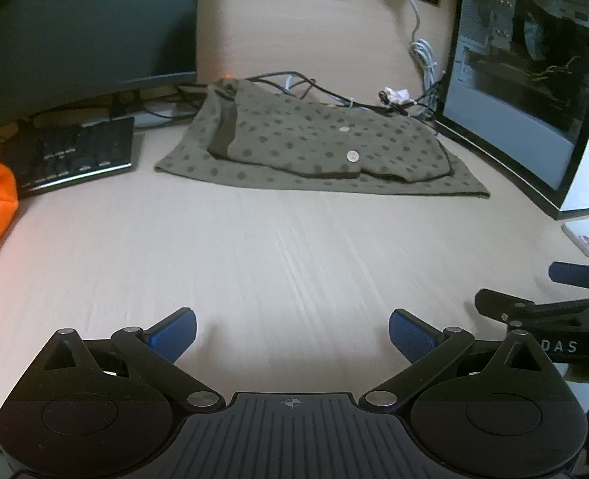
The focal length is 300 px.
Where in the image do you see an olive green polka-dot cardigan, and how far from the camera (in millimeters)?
[315, 149], 343 millimeters

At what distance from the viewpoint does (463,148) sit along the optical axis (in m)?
0.515

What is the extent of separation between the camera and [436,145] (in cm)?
37.8

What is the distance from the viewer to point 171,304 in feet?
0.625

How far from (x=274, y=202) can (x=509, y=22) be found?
522 millimetres

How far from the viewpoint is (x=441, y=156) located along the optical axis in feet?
1.198

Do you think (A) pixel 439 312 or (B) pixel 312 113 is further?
(B) pixel 312 113

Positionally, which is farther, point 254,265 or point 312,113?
point 312,113

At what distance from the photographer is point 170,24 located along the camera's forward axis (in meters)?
0.322

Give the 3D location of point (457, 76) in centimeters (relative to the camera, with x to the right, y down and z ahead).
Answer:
(33.5, -33.4, 49.5)

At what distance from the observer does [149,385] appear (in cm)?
6.1

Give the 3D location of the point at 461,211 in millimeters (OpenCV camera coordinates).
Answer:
(194, -32, 317)

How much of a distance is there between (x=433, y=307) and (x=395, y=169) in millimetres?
188

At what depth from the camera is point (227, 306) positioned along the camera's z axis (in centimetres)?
19.5

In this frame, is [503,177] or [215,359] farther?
[503,177]

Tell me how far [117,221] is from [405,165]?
32.7 centimetres

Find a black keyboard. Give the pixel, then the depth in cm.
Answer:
(77, 153), 30.6 cm

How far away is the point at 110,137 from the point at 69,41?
0.181 m

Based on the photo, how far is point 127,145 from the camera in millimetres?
338
